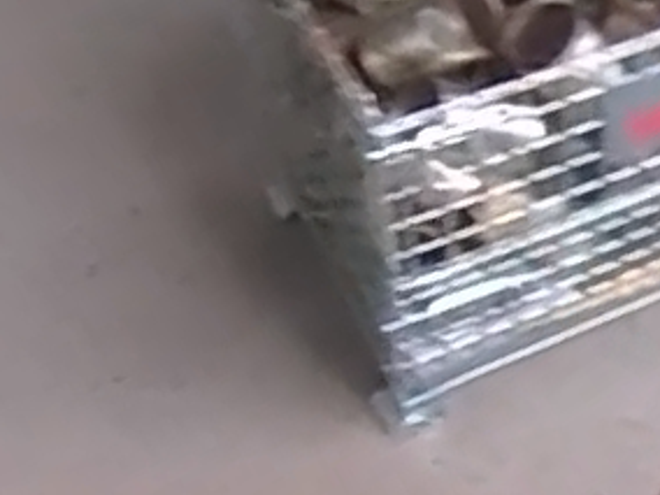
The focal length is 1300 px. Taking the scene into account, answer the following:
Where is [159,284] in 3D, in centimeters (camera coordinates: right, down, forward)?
(-24.8, 5.3, 205.0)

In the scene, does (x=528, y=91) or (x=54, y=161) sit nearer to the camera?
(x=528, y=91)

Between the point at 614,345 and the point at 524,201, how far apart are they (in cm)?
37.8

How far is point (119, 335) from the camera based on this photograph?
6.480 feet

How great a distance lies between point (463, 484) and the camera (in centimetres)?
177.2

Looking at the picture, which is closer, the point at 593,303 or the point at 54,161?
the point at 593,303

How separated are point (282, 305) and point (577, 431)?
49.0 centimetres

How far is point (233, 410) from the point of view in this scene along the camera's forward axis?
1887mm

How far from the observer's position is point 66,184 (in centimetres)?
216.2

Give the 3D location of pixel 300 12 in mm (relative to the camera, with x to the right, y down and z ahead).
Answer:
(-33, -274, 1537)

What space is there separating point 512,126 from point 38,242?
0.929 meters

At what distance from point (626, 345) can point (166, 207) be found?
77.9cm

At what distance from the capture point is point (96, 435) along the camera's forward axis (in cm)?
189.2

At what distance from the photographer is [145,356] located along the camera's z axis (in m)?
1.953

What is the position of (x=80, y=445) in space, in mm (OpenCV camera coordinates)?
(-330, 266, 1897)

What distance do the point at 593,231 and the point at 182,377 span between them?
0.647 metres

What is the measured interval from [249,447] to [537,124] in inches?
26.75

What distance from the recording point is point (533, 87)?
1.384 meters

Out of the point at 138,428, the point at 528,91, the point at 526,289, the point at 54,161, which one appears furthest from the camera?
the point at 54,161

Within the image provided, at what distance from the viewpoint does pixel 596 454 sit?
1750 mm

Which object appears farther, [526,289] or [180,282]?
[180,282]

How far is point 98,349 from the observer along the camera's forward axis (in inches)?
77.41

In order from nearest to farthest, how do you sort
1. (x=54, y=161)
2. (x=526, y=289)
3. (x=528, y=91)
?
1. (x=528, y=91)
2. (x=526, y=289)
3. (x=54, y=161)
